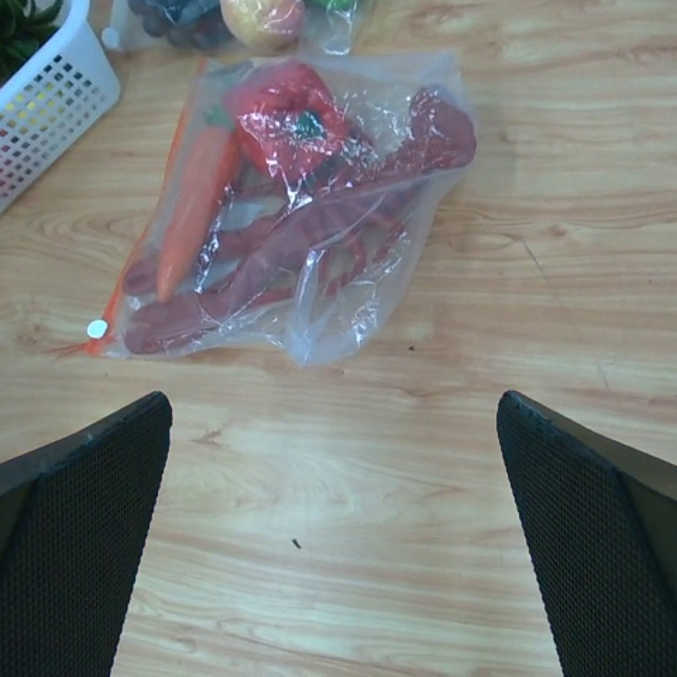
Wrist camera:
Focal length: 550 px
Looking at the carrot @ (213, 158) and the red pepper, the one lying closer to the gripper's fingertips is the red pepper.
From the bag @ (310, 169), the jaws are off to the right as seen in the photo.
